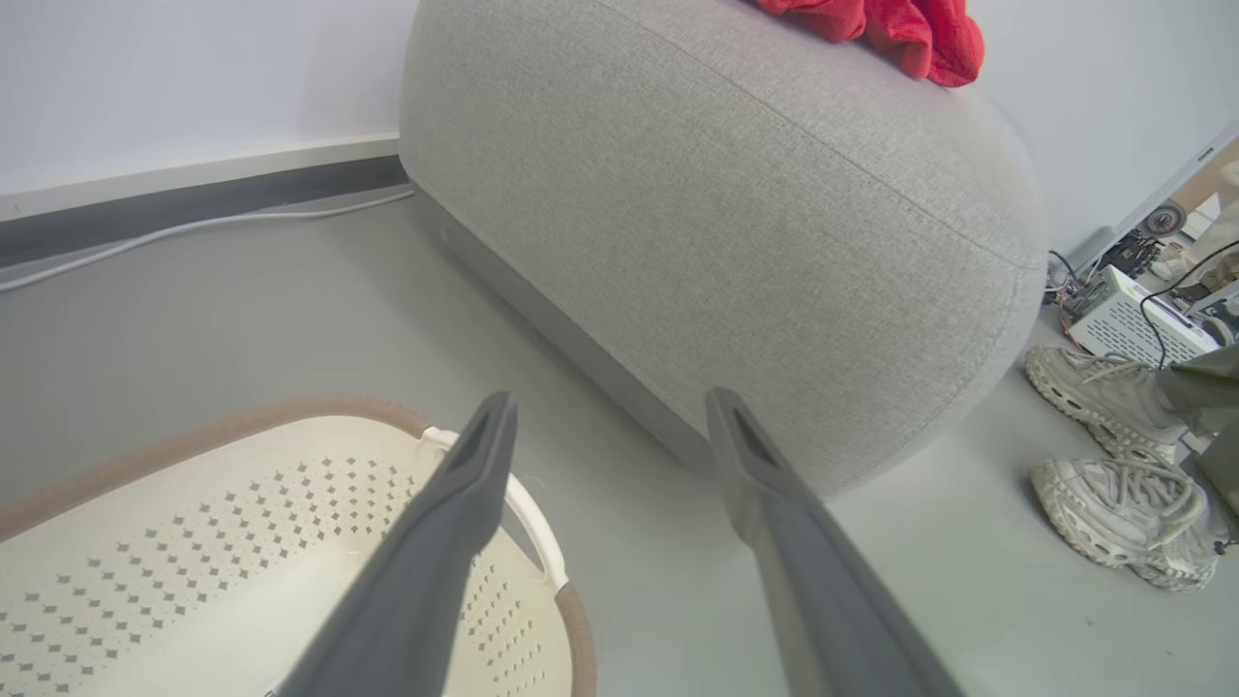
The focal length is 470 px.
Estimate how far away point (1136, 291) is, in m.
1.055
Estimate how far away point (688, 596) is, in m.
0.409
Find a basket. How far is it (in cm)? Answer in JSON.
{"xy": [243, 542], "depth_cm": 27.5}
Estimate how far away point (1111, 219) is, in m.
1.142
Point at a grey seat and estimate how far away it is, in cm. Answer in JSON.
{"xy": [755, 212], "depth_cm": 28.9}
